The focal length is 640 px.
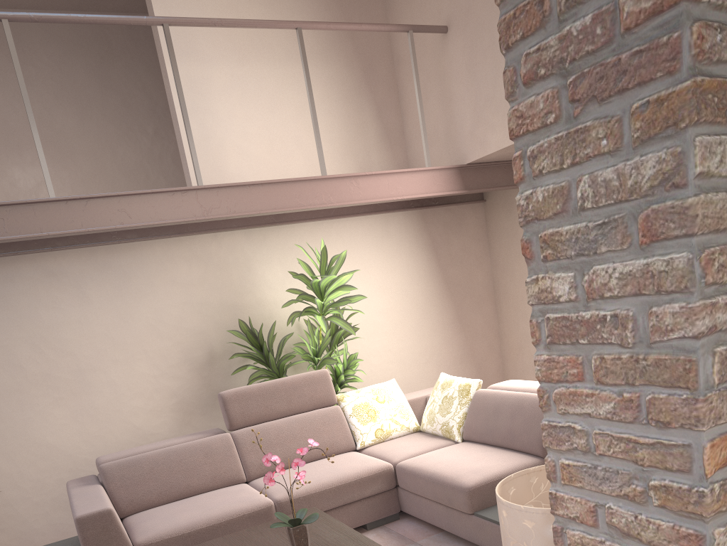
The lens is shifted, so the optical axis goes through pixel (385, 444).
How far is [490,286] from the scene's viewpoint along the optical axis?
6119 millimetres

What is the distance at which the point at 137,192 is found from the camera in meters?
3.92

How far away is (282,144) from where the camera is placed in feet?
16.8

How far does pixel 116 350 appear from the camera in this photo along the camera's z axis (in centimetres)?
466

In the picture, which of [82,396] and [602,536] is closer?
[602,536]

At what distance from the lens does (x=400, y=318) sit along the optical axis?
5712 millimetres

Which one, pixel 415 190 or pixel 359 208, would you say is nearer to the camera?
pixel 415 190

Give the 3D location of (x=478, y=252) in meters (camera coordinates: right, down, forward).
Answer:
(0.87, -1.79, 6.01)

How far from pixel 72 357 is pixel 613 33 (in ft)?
14.3

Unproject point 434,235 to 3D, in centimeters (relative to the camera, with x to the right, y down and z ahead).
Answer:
(44, -187, 576)

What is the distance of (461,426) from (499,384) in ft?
1.21

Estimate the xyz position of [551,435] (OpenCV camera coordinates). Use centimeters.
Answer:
(35, -2, 137)

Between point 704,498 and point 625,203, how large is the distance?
51 cm

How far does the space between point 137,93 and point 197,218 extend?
9.84ft

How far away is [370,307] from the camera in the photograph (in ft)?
18.2

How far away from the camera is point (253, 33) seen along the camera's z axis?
4.90 metres

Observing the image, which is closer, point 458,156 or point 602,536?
point 602,536

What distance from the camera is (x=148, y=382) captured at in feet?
15.7

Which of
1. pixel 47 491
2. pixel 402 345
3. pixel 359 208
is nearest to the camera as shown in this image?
pixel 47 491

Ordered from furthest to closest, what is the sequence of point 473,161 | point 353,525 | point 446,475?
point 473,161 → point 353,525 → point 446,475

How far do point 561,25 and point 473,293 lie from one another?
5038mm

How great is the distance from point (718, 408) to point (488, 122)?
4.26 m

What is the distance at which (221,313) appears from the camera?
497cm
